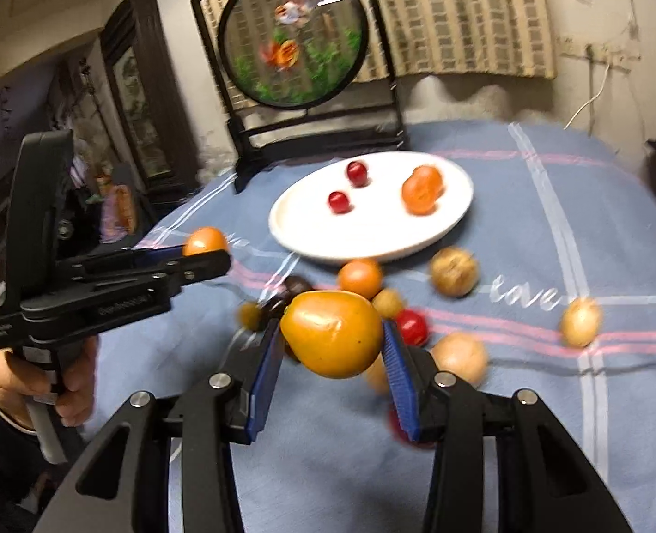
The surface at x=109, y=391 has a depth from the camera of 23.6 cm.
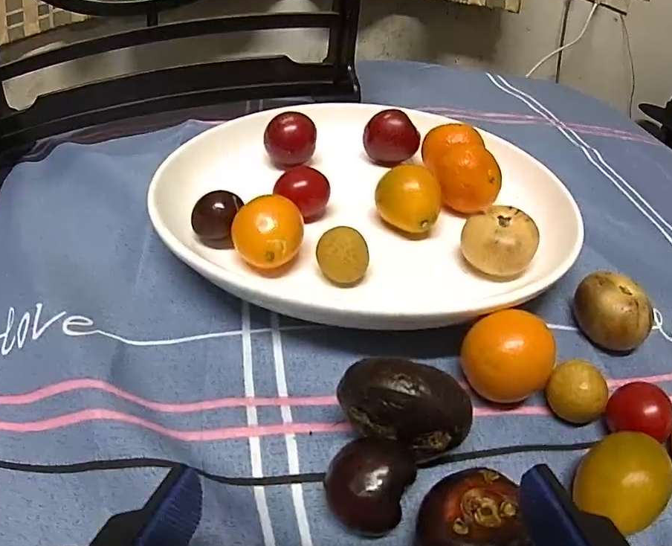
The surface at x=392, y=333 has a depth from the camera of 20.5 cm.
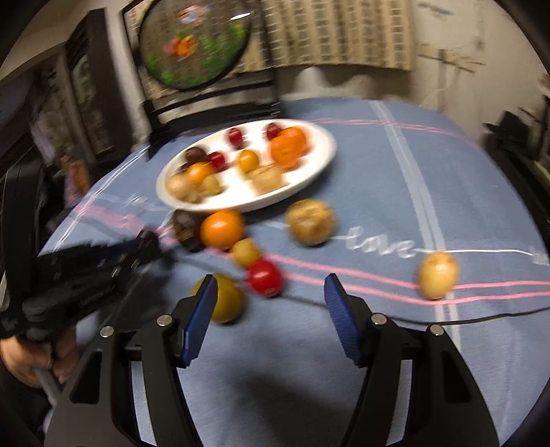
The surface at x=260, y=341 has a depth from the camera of 13.9 cm.
